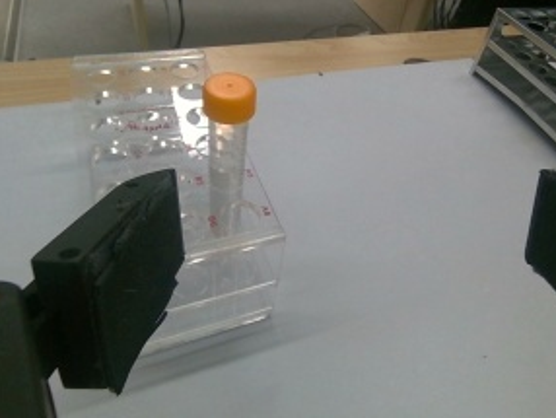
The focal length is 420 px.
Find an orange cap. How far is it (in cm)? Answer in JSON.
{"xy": [230, 90], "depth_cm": 16.2}
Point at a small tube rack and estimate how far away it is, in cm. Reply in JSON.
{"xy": [137, 102], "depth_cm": 23.2}
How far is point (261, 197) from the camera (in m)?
0.19
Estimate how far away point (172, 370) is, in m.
0.20
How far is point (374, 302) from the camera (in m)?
0.25
